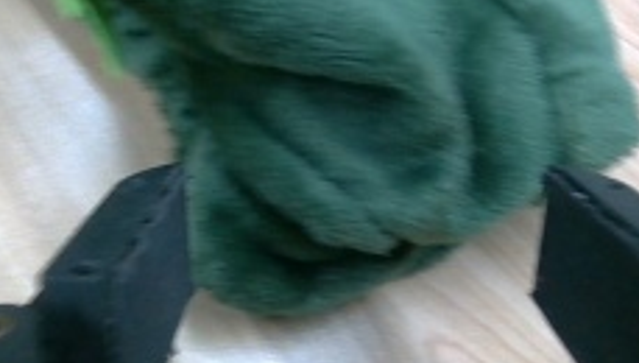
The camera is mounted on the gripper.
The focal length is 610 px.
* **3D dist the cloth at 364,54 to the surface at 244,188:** 3.7 cm.
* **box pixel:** Not found.
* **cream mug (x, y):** No cream mug in this image.
